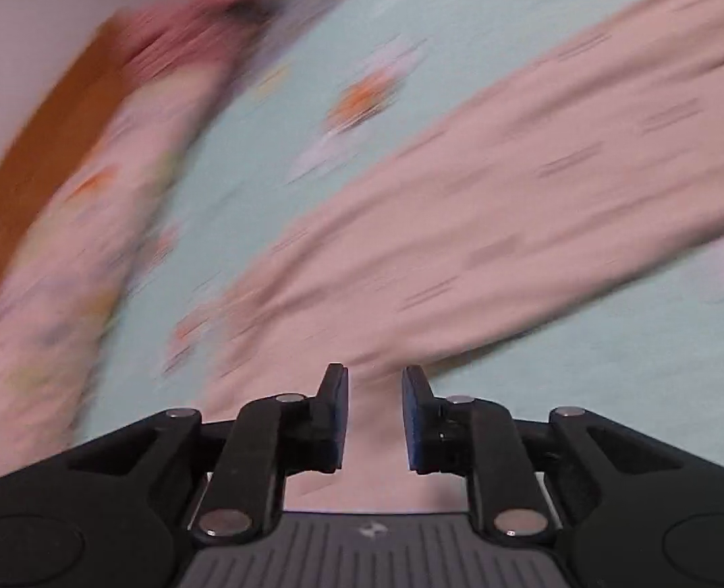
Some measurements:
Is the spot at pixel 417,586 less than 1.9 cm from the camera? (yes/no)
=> no
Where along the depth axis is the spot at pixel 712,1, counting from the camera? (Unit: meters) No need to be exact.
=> Estimated at 0.18 m.
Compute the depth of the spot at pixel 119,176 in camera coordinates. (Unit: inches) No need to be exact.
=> Approximately 39 in.
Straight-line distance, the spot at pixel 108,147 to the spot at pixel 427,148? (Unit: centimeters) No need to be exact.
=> Approximately 103 cm.
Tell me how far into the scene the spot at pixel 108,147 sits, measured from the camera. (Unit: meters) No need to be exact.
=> 1.07 m from the camera.
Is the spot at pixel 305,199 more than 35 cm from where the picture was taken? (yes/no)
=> yes
